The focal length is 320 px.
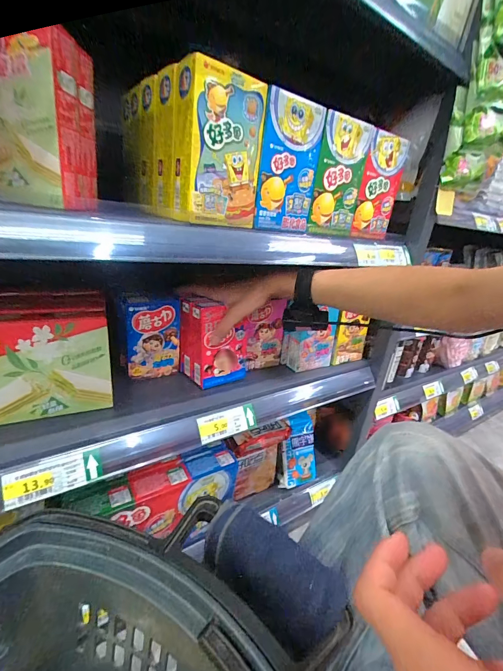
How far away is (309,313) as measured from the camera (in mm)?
480

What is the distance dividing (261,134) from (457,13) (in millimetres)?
367

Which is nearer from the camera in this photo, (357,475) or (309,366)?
(357,475)

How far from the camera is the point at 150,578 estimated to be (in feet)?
0.926

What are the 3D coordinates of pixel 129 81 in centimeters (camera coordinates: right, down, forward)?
(-16.7, -35.0, 44.0)

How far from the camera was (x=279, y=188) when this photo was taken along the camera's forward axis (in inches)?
16.02

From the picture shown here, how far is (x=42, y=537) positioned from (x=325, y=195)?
1.661 feet

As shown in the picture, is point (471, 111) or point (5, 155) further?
point (471, 111)

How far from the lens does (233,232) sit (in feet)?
1.264

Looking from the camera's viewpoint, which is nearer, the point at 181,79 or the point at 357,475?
the point at 181,79

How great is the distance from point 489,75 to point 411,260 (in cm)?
26.5

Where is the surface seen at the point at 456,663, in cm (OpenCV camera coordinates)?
(8.2, 13.1, 12.8)

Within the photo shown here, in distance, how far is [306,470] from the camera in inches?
28.47

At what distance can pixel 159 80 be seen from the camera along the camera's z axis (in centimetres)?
36.2

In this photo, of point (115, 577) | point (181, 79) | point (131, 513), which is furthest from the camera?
point (131, 513)

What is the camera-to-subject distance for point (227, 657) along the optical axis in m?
0.232

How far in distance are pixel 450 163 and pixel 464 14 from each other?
0.194 metres

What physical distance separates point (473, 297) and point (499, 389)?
1.346 metres

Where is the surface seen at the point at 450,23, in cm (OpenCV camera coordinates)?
(28.1, -44.0, 45.2)

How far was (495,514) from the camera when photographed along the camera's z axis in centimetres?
32.7

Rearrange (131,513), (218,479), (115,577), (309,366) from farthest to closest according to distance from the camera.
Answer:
(309,366), (218,479), (131,513), (115,577)

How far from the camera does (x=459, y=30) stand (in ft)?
1.533

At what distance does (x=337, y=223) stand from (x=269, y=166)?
14.9 centimetres
